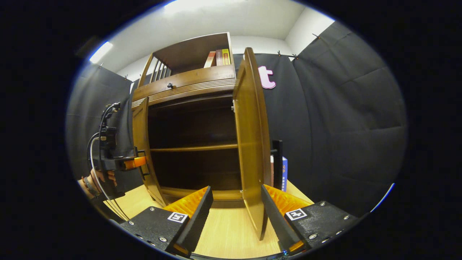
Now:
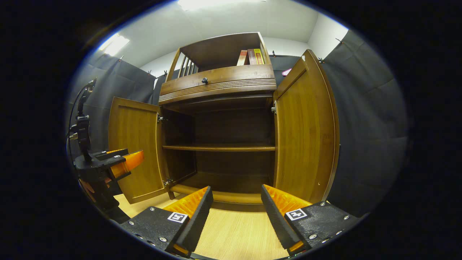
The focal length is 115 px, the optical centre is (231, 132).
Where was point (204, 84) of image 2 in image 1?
[170, 88]
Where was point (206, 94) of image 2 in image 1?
[174, 97]
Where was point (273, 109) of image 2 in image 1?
[232, 108]
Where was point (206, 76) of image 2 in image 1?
[172, 81]
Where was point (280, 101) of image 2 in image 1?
[237, 100]
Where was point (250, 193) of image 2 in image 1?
[224, 190]
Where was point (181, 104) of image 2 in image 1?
[152, 108]
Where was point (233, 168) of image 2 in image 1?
[208, 166]
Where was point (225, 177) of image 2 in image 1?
[201, 176]
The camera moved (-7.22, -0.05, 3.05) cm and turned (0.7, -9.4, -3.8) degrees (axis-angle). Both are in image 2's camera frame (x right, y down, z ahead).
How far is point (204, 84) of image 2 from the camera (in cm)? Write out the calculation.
Match in image 1: (170, 88)
Lens distortion: too large to triangulate
Depth ≈ 47.0 cm
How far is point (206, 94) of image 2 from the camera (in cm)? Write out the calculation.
Match in image 1: (174, 97)
Lens distortion: too large to triangulate
Depth ≈ 46.2 cm
